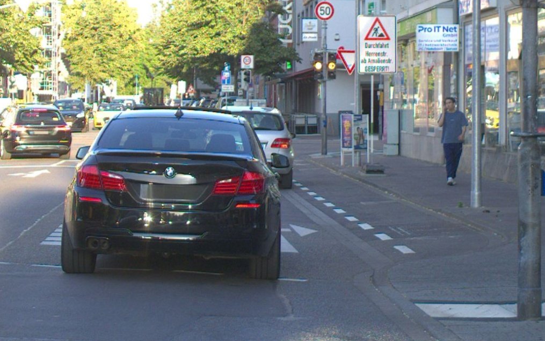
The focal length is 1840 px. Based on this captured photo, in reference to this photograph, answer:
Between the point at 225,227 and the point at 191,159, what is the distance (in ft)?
2.09

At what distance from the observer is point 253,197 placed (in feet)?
48.6

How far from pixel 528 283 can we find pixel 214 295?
296 cm

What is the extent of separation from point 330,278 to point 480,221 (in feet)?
24.9

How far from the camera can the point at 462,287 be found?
50.8 ft

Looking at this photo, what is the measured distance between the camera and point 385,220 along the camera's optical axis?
2473 centimetres

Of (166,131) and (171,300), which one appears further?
(166,131)

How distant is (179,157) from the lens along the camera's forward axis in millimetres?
14781

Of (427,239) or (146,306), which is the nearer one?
(146,306)

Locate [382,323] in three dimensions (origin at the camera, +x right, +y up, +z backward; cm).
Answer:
(76, -106, -1289)

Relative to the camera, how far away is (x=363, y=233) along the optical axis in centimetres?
2282

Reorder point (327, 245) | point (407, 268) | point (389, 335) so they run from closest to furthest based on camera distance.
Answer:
point (389, 335), point (407, 268), point (327, 245)

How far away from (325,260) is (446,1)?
93.1ft

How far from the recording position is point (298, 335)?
39.5 feet

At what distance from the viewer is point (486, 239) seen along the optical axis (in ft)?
68.1

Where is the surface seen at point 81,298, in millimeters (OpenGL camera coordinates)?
(-1422, -947, -13717)

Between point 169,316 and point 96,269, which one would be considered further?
point 96,269

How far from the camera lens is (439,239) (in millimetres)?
21172

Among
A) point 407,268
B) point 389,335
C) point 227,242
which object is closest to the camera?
point 389,335

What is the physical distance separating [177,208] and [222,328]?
2.56m

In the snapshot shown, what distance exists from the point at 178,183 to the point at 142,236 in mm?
510

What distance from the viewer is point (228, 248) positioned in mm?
14659

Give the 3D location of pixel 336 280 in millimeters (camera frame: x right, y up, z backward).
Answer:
(559, -954, -16162)
